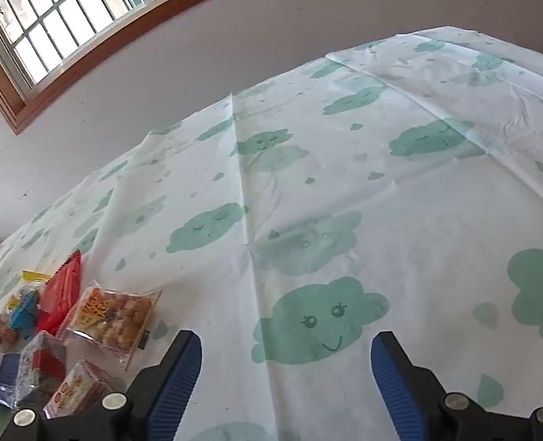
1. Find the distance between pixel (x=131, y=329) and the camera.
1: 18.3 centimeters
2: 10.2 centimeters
1: 18.3 centimeters
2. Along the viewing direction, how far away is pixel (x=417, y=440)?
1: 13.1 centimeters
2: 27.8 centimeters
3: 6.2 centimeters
3: 6.2 centimeters
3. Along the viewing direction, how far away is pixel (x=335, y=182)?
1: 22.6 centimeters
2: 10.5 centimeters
1: 22.6 centimeters
